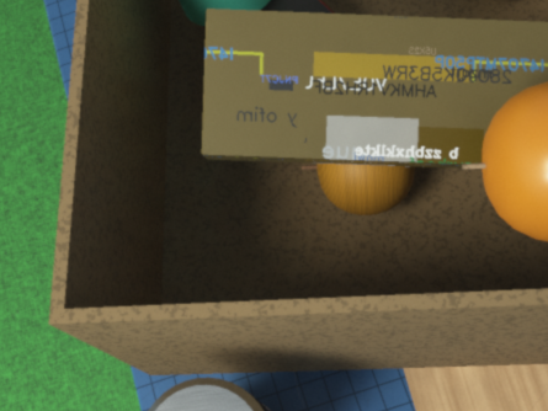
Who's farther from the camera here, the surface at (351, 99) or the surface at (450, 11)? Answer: surface at (450, 11)
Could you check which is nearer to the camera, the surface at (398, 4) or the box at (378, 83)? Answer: box at (378, 83)
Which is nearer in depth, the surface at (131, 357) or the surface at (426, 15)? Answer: surface at (131, 357)
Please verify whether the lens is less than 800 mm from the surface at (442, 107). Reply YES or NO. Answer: YES.
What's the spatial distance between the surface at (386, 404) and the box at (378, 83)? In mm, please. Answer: 202
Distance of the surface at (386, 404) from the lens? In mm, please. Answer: 455
